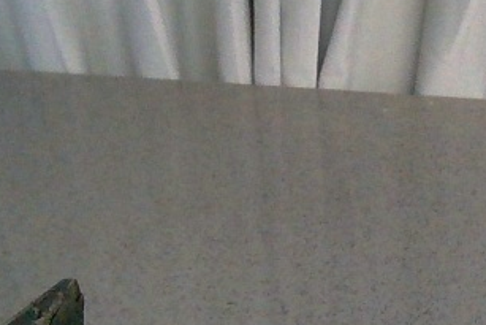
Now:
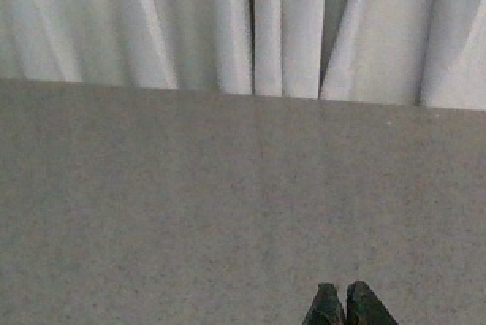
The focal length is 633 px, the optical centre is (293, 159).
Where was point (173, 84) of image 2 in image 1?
[175, 75]
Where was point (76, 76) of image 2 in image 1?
[81, 68]
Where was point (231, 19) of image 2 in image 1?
[232, 11]
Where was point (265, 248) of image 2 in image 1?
[264, 227]
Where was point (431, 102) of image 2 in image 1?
[425, 90]
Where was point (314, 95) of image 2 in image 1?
[312, 85]
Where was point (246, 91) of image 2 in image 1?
[246, 81]
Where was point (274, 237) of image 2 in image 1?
[273, 217]
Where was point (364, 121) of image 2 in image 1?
[361, 109]
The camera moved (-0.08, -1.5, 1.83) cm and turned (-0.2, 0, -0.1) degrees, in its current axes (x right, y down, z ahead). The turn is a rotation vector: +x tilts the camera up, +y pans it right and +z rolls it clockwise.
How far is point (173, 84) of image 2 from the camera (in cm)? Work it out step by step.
Match in image 1: (175, 75)
Lens distortion: small
Corrected for the turn = (175, 75) rotated by (0.2, 0, 0.1) degrees = (175, 73)
Disparity in y = 73 − 84 = -11 px
Pixels from centre = 73 − 159 = -86 px
Depth = (focal length × move down − pixels from centre × move ahead) ÷ disparity = (633 × (-1.5) − (-86) × 1.83) ÷ (-11) = (-949.5 − (-157.38)) ÷ (-11) = -792.12 ÷ (-11) = 72.0 cm
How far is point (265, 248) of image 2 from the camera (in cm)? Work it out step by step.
Match in image 1: (264, 227)
Lens distortion: small
Corrected for the turn = (264, 227) rotated by (0.2, 0, 0.1) degrees = (264, 225)
Disparity in y = 225 − 248 = -23 px
Pixels from centre = 225 − 159 = 66 px
Depth = (focal length × move down − pixels from centre × move ahead) ÷ disparity = (633 × (-1.5) − 66 × 1.83) ÷ (-23) = (-949.5 − 120.78) ÷ (-23) = -1070.28 ÷ (-23) = 46.5 cm
